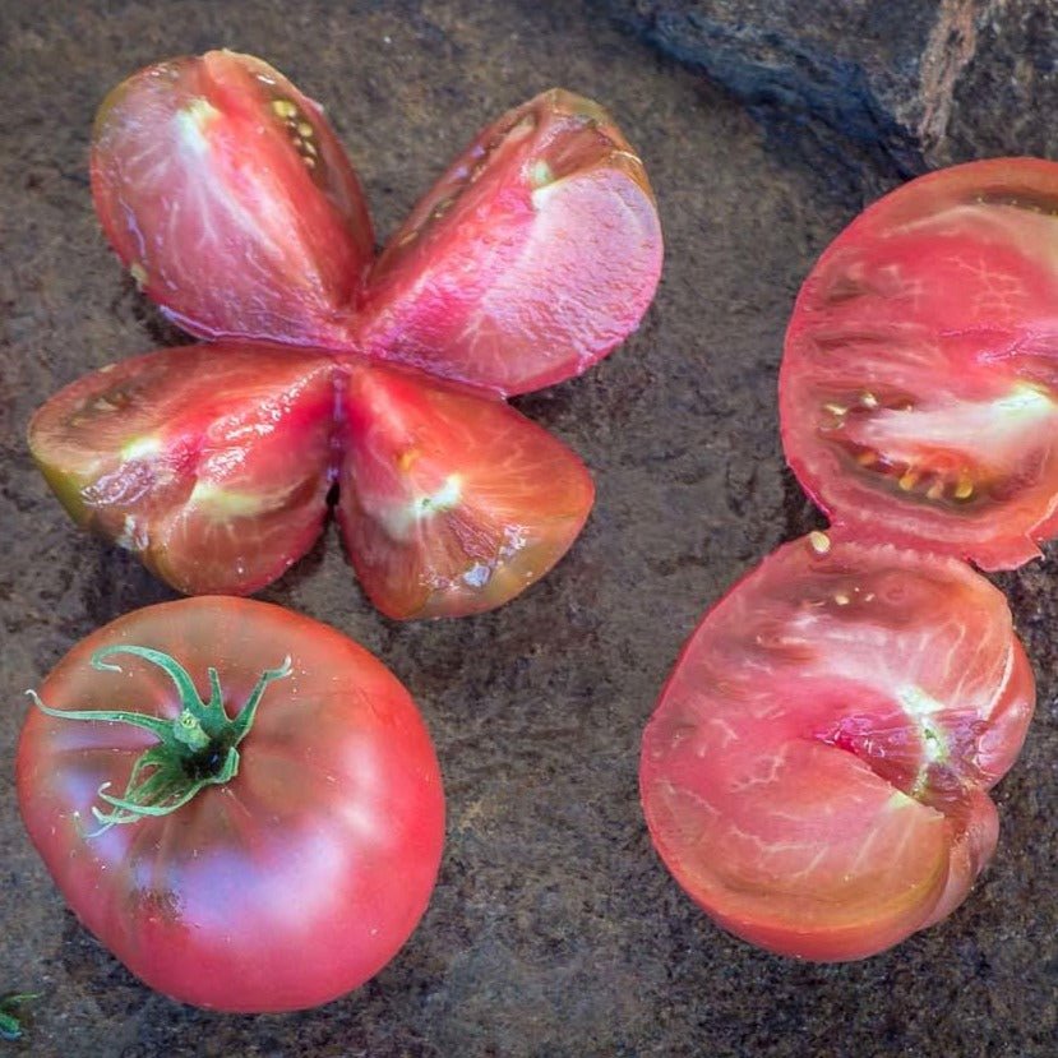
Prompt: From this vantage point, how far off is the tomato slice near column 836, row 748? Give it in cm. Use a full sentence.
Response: From the lens, the tomato slice near column 836, row 748 is about 46.1 cm away.

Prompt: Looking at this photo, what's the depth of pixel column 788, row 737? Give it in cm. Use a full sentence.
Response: From where the picture was taken, pixel column 788, row 737 is about 46.1 cm away.

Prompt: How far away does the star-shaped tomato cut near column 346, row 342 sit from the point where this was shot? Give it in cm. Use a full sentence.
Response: The distance between the lens and the star-shaped tomato cut near column 346, row 342 is 47.5 cm.

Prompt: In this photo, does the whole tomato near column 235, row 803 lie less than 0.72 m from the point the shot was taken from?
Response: Yes

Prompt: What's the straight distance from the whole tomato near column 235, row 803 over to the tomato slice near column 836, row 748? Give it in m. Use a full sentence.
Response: The vector from the whole tomato near column 235, row 803 to the tomato slice near column 836, row 748 has a length of 0.127 m.

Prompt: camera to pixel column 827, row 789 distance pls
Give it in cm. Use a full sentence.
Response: Pixel column 827, row 789 lies at roughly 45.1 cm from the camera.

